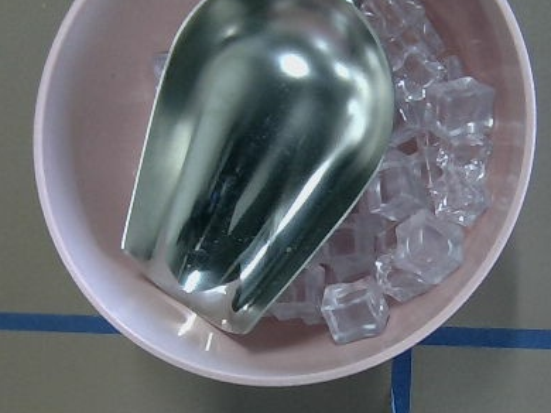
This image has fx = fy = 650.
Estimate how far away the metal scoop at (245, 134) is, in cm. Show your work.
True span ≈ 9.7 cm
Edges: (153, 110), (374, 168)
Span in pixels = √((374 - 153)² + (168 - 110)²) = 228 px
Distance from the camera = focal length × true span / span in pixels = 650 × 9.7 / 228 = 27.7 cm
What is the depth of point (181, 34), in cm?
26.0
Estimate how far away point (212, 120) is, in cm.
26.8
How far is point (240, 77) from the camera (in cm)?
25.9
